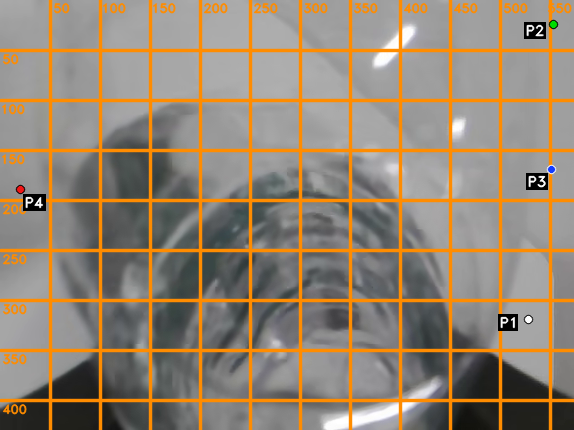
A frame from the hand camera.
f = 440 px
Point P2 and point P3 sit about 14.9 centimetres from each other.
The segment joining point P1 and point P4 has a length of 47.7 centimetres.
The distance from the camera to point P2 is 38.2 centimetres.
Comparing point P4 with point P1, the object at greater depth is point P1.
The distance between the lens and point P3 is 45.9 centimetres.
